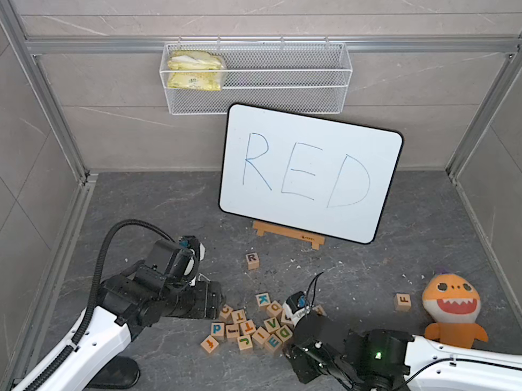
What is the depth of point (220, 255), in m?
1.04
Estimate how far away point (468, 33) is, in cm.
93.1
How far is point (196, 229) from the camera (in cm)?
109.9
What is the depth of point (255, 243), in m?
1.06
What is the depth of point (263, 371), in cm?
85.0
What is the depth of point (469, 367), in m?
0.49
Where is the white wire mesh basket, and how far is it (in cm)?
(203, 77), 88.8 cm
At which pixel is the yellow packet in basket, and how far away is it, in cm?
(195, 71), 88.8 cm
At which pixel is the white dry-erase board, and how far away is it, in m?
(284, 168), 0.981 m
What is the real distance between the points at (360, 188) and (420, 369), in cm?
51.4
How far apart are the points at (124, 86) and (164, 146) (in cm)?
21.3
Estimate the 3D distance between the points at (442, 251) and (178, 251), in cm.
77.6
